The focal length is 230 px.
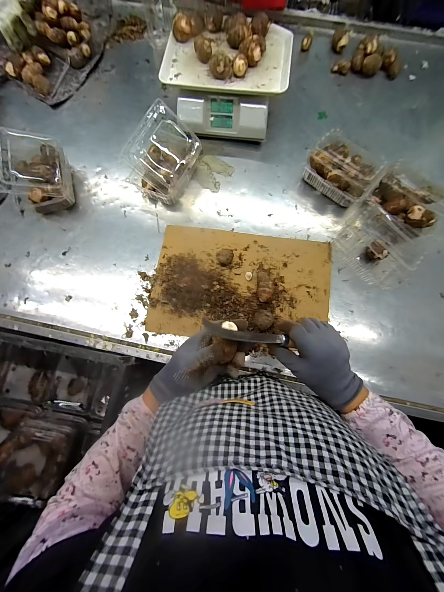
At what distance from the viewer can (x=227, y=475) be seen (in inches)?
7.75

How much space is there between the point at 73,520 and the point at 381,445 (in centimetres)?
37.0

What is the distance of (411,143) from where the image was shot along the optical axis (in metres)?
0.673

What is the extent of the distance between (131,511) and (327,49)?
1162 mm

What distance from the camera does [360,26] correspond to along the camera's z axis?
730 mm

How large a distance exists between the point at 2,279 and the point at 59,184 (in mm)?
268

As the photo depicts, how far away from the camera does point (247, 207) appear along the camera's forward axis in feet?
1.983

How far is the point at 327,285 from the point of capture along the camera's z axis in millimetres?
555

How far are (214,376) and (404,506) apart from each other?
9.36 inches

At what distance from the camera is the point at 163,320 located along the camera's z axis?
535 millimetres

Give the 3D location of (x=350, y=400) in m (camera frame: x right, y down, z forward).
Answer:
(0.175, 0.143, 0.318)

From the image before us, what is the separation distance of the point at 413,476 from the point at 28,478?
75.4cm

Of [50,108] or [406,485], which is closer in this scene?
[406,485]

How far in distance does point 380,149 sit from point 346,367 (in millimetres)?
663

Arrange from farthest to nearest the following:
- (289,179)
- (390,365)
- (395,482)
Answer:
(289,179) > (390,365) > (395,482)

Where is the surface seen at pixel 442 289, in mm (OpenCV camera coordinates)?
(519, -16, 549)

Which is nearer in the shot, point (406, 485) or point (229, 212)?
point (406, 485)

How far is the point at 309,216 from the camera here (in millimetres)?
615

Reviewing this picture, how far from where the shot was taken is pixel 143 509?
18.5cm

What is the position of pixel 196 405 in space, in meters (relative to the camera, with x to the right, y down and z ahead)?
(-0.032, 0.133, 0.284)

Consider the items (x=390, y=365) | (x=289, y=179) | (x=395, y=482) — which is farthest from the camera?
(x=289, y=179)

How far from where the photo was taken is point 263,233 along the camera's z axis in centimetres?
59.2

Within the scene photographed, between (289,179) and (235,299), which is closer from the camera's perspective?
(235,299)
